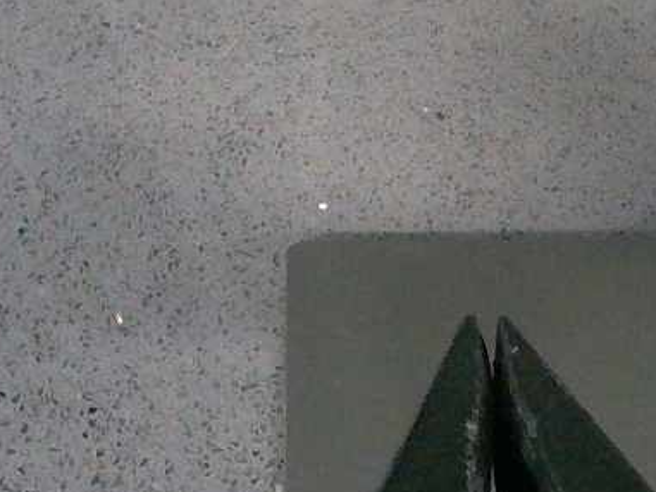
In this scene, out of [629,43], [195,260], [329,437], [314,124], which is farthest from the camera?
[629,43]

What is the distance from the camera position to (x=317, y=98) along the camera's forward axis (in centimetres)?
28.6

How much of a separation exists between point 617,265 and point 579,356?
42 mm

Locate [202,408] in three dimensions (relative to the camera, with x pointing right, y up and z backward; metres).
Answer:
(-0.041, -0.054, -0.238)

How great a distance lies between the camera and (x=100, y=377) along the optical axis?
0.787ft

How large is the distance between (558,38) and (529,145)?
0.064 metres

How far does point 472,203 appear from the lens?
273 millimetres

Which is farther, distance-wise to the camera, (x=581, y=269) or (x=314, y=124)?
(x=314, y=124)

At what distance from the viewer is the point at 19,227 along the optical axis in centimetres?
25.7

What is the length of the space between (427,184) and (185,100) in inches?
4.05

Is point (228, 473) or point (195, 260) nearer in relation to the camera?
point (228, 473)

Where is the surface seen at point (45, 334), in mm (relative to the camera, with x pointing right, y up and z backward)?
(-93, -29, -244)

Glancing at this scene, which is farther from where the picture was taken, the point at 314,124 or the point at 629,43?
the point at 629,43

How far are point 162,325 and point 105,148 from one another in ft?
0.242

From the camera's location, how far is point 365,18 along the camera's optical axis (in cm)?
30.4

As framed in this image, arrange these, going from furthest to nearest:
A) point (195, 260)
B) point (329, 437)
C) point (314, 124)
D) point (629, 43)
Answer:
point (629, 43), point (314, 124), point (195, 260), point (329, 437)

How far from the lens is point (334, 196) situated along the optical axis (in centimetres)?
27.0

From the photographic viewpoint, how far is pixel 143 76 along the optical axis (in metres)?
0.283

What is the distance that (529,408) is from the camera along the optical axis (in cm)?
7.8

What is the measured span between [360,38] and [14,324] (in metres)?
0.175

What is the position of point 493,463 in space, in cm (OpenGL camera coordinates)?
(2.1, -2.8, -8.7)

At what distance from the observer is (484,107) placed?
29.1 centimetres

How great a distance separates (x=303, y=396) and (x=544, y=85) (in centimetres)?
17.4
